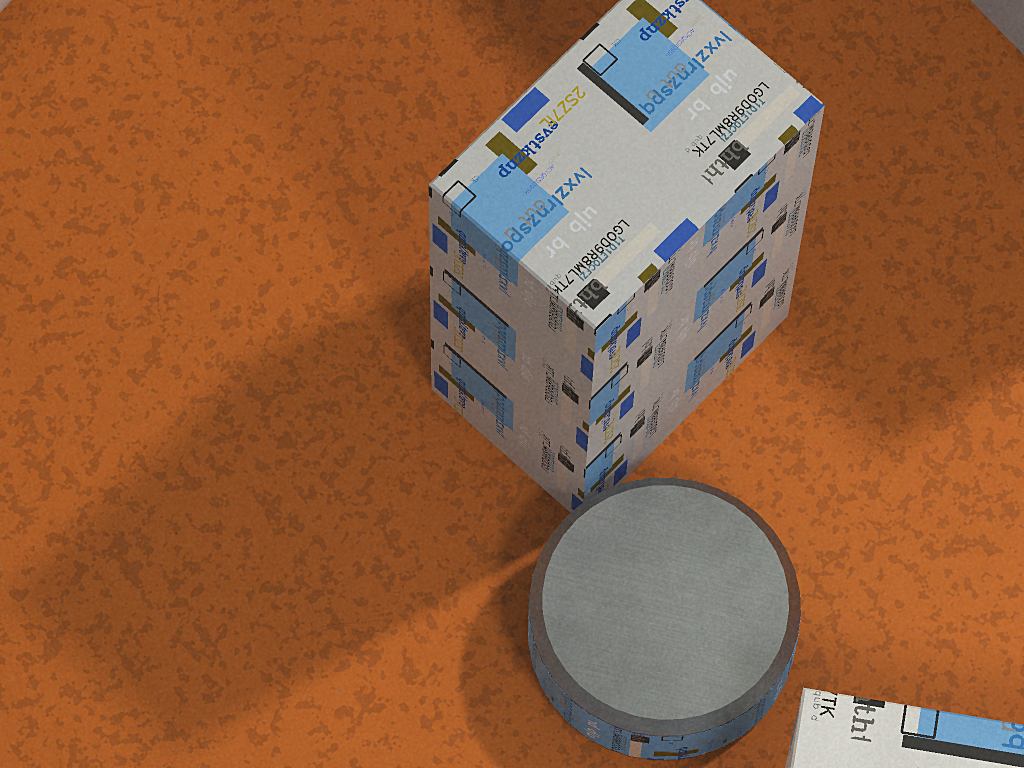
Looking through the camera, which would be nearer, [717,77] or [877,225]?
[717,77]

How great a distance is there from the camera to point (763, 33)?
1.587m

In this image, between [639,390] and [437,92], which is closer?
[639,390]

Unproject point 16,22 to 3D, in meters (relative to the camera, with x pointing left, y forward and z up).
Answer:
(0.166, 1.586, 0.121)

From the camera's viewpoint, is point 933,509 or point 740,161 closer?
point 740,161

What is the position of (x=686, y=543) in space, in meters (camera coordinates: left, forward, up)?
(-0.055, 1.485, -0.050)

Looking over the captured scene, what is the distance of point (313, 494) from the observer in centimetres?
152.7

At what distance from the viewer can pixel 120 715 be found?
1.500 metres

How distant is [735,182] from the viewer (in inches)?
54.49

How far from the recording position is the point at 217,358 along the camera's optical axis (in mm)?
1543

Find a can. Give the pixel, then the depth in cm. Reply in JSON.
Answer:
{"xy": [663, 618], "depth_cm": 147.6}

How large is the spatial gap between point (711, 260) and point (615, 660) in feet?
0.449

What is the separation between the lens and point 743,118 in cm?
139.1

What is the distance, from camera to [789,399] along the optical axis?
154.1 centimetres

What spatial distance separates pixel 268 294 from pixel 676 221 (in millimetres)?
215

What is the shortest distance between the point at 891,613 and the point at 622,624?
0.095 m

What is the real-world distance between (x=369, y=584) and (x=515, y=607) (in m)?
0.047

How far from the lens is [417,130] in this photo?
1573mm
